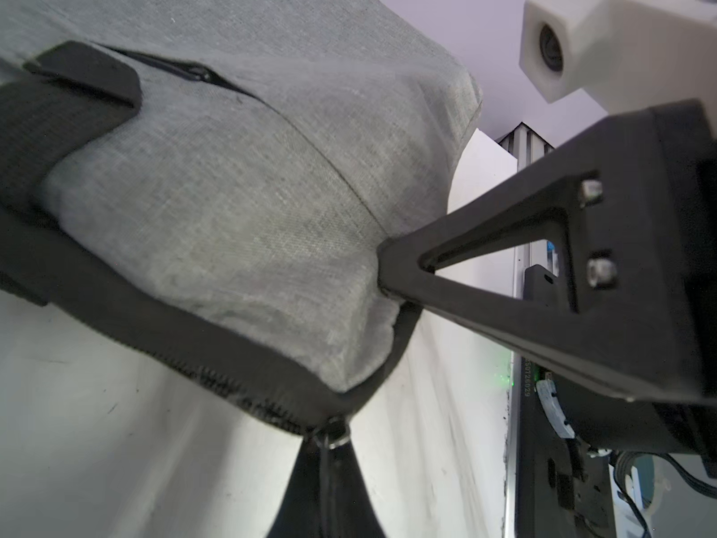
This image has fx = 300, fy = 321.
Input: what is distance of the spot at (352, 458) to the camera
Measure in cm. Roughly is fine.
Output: 8 centimetres, roughly.
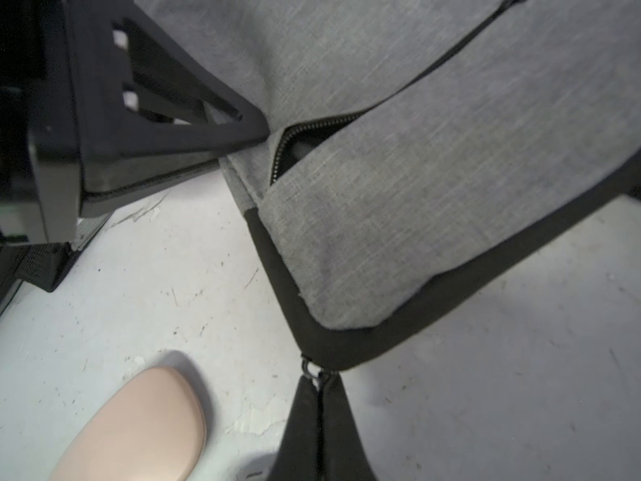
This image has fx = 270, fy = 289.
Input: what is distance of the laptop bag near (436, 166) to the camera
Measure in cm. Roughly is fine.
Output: 10 centimetres, roughly.
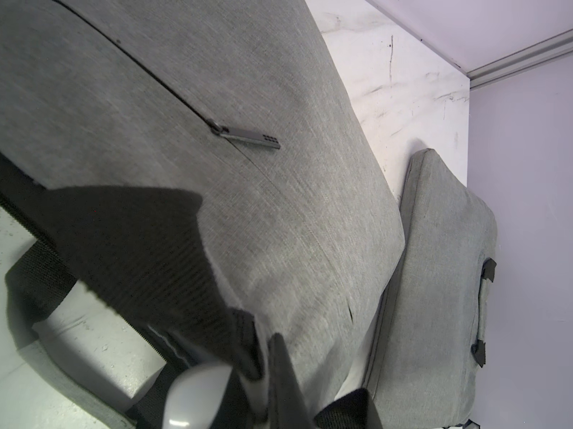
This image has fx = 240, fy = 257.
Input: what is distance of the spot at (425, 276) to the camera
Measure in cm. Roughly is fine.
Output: 38 centimetres, roughly.
